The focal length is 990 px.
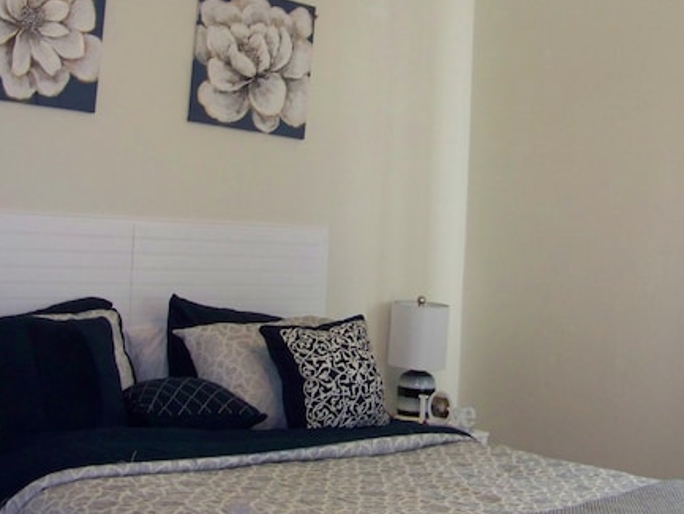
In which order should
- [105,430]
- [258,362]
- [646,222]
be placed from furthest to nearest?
[646,222] > [258,362] > [105,430]

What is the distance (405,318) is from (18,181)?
5.75 ft

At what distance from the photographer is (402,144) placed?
461cm

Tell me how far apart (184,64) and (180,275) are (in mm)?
836

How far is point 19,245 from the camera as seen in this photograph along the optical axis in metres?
3.47

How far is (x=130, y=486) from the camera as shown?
2.48 m

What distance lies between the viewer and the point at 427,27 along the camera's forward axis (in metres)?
4.68

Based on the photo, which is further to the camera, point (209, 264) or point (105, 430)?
point (209, 264)

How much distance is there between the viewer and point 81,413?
3016 mm

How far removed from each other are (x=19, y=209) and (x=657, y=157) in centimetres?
252

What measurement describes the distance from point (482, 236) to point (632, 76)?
41.4 inches

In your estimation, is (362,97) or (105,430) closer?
(105,430)

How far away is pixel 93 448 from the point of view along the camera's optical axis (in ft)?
8.81

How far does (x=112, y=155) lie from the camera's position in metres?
3.71

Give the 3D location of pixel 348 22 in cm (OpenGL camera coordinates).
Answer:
(3, 104, -439)

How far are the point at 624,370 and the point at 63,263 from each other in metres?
2.31

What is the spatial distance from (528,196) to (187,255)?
1.65 metres

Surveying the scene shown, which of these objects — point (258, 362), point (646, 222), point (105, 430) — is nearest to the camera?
point (105, 430)

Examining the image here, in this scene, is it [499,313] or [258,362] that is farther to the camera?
[499,313]

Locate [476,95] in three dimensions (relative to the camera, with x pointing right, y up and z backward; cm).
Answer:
(66, 79, -484)

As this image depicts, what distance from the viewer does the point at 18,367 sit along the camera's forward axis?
2.99 metres

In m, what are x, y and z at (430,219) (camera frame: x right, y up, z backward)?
(0.42, 0.18, -4.73)

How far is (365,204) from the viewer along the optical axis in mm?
4498
